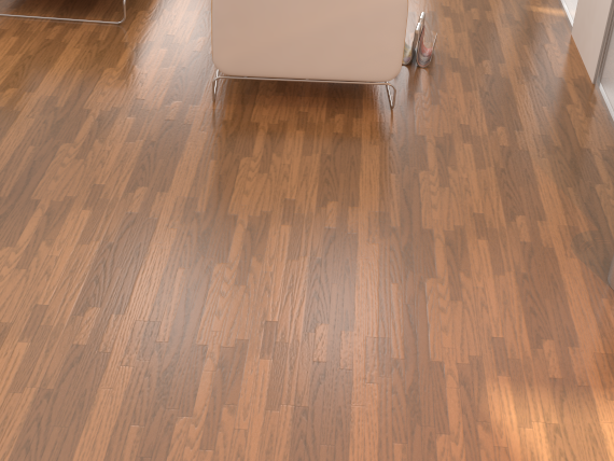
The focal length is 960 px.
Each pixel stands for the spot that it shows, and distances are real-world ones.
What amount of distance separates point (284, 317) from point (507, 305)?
829mm

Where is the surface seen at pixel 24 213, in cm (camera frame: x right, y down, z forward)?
(-112, -7, 386)

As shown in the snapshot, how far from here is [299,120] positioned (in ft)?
15.2

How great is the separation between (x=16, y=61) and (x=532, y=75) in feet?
9.01

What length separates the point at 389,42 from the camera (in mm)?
4512

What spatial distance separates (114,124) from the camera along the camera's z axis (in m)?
4.49

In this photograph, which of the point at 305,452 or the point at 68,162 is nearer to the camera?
the point at 305,452

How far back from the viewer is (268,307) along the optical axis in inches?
136

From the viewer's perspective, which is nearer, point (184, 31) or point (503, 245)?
point (503, 245)

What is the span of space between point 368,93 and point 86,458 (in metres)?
2.65

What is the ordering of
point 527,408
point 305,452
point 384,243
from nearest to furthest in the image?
point 305,452
point 527,408
point 384,243

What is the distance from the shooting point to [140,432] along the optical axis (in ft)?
9.63

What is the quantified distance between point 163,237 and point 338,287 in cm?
73

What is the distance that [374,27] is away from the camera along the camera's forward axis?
4465 mm

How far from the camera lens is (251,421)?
299cm

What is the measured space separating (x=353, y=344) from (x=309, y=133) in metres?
1.50

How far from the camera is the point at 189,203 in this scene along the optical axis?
398 cm

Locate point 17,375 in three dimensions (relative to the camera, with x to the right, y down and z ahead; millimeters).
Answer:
(-915, 458, 3115)

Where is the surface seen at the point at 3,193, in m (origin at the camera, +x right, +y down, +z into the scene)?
(-1.23, -0.15, 3.97)

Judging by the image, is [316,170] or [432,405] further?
[316,170]

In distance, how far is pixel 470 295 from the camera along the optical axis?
3551 mm

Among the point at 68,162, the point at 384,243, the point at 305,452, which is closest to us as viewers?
the point at 305,452

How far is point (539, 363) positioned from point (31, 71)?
3.01m
